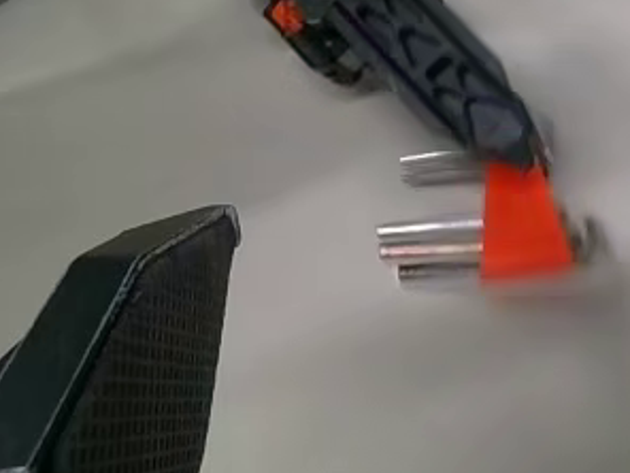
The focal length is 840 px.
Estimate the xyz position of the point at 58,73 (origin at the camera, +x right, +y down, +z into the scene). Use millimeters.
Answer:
(-94, -61, 319)

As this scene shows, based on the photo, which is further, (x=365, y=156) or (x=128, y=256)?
(x=365, y=156)

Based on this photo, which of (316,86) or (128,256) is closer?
(128,256)

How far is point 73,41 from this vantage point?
328 millimetres

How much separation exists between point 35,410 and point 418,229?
0.721 feet

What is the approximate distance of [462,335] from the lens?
0.849 feet

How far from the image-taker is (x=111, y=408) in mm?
69

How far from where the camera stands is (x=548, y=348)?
10.09 inches

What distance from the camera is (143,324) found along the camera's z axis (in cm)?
7.5

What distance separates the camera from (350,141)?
295 mm

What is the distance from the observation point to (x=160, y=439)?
77mm

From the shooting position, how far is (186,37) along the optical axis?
1.072 feet

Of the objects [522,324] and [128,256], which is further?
[522,324]

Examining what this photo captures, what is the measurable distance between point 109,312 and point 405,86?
20.9 cm

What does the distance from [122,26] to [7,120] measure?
0.057 metres

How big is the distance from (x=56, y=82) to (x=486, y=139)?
161 mm

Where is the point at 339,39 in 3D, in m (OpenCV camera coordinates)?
(0.009, -0.068, 0.286)

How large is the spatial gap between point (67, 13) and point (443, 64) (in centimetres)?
15.8

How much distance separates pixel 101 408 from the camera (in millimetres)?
68

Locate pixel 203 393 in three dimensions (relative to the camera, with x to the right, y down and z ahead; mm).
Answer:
(-11, 16, 90)

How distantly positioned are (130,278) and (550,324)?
0.678ft
